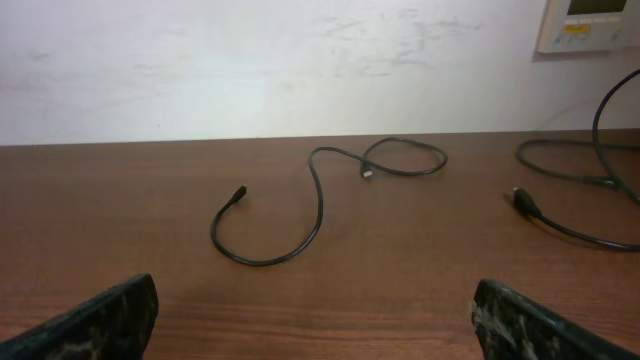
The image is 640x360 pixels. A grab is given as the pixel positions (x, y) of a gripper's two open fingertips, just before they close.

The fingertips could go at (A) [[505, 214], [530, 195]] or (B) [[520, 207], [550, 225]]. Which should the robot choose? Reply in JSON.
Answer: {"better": "A", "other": "too_narrow"}

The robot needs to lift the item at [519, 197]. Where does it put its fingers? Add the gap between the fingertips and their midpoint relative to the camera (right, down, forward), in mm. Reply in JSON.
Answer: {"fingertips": [[523, 220], [545, 211]], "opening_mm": 38, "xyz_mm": [255, 44, 377]}

